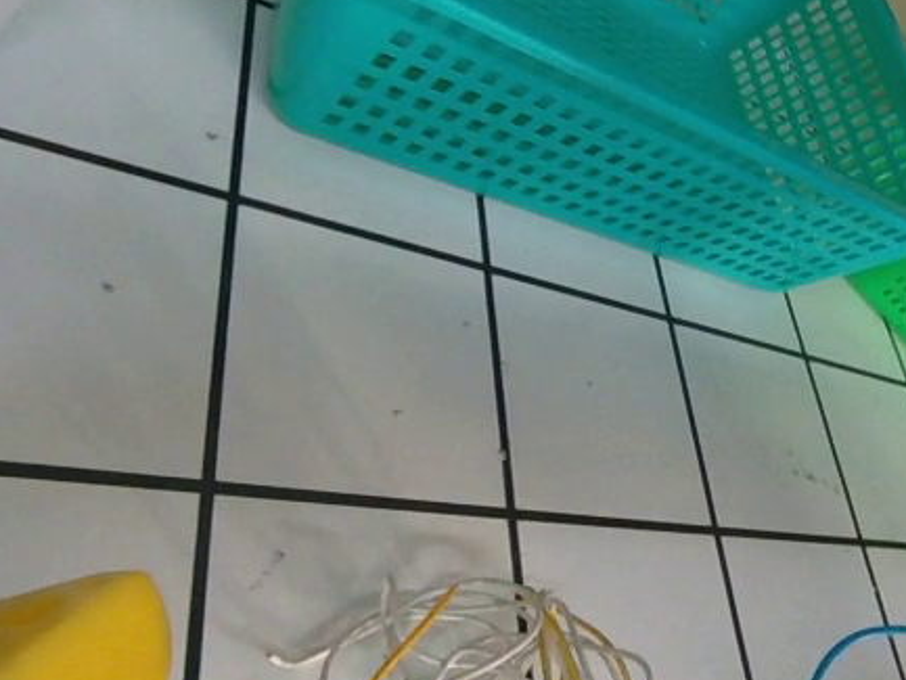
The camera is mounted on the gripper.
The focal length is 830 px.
Is a left pan the correct fix for the tile seen at (55, 300) being off-centre?
=> yes
Sharing only one half of the picture, right or left, which half would mostly show the tile seen at (55, 300)?
=> left
